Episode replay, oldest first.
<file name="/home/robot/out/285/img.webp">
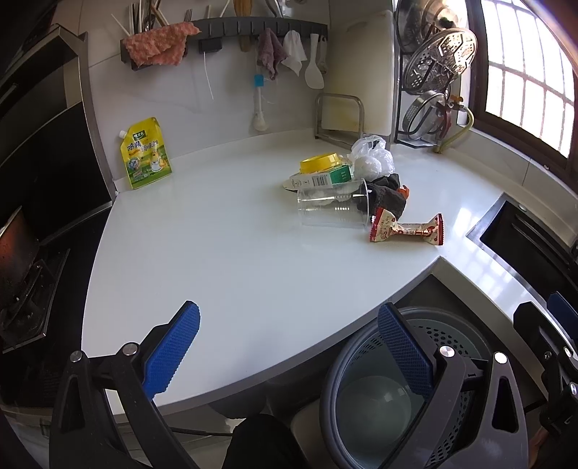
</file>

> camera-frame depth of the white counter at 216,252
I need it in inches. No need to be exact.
approx. 11 inches
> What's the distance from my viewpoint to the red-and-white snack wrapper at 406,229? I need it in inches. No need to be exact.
approx. 11 inches
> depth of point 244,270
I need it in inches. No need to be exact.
approx. 10 inches
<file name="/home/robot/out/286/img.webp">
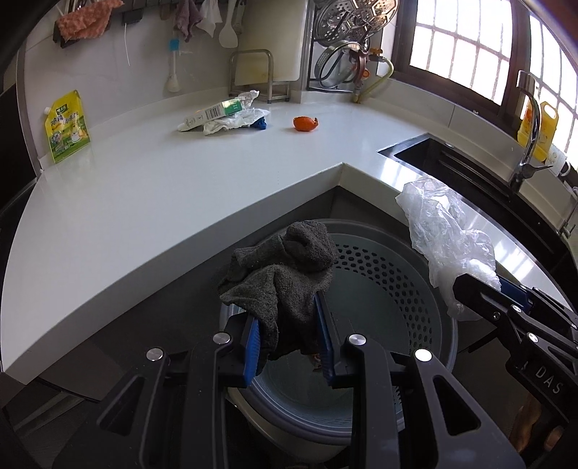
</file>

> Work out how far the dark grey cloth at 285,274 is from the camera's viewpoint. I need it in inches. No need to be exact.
approx. 5 inches
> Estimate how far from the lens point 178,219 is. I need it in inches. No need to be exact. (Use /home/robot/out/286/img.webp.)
approx. 7 inches
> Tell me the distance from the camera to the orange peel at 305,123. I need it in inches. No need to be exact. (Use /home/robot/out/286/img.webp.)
approx. 14 inches
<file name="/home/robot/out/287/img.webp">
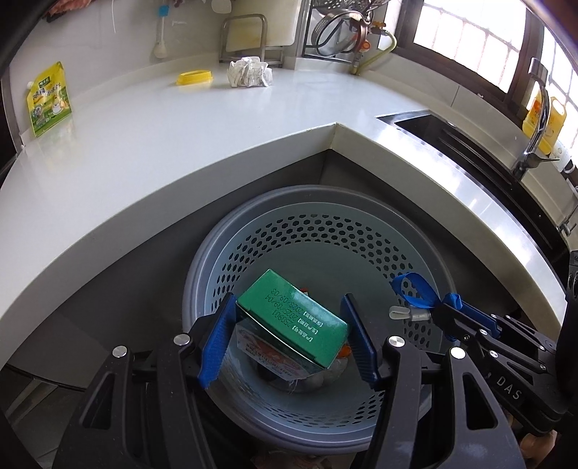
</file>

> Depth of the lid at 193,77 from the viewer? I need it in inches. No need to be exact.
approx. 12 inches
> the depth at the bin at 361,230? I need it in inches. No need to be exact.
approx. 11 inches
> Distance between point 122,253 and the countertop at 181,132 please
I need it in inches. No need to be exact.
approx. 5 inches
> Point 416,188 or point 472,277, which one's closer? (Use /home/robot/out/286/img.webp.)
point 472,277
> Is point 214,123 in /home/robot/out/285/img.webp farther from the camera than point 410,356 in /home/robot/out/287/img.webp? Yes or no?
yes
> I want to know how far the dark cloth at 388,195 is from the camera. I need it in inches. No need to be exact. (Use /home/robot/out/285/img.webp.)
approx. 12 inches
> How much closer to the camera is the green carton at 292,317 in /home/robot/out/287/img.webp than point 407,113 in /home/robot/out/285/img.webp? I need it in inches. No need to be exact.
15 inches
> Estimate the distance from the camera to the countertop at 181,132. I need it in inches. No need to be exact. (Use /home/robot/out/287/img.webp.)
approx. 7 inches
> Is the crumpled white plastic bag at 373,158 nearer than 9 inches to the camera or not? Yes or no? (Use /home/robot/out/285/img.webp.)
no
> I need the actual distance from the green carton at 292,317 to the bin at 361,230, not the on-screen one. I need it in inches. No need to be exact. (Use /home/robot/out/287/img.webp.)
approx. 8 inches
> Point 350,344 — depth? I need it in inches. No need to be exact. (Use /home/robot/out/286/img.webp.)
approx. 3 inches
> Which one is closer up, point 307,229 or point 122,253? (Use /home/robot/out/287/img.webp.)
point 122,253
